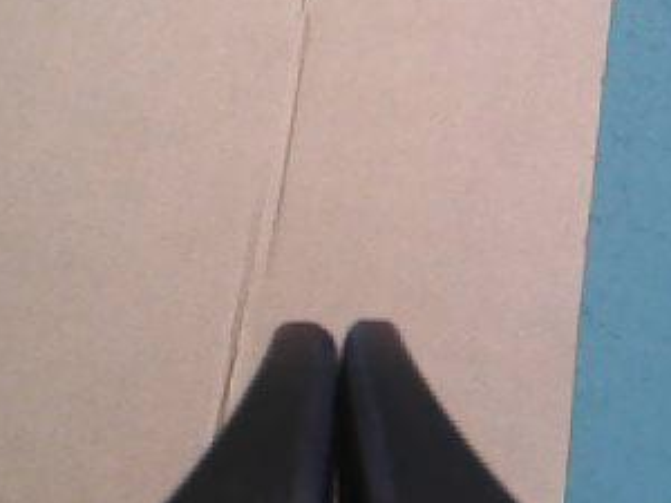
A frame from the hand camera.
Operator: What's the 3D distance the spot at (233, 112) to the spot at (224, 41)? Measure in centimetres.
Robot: 2.5
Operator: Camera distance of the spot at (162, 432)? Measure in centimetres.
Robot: 33.3
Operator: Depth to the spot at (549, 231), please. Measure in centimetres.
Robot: 35.0
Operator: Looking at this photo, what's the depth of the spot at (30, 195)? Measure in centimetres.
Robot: 34.1
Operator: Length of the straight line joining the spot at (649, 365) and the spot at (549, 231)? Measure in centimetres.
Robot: 5.0
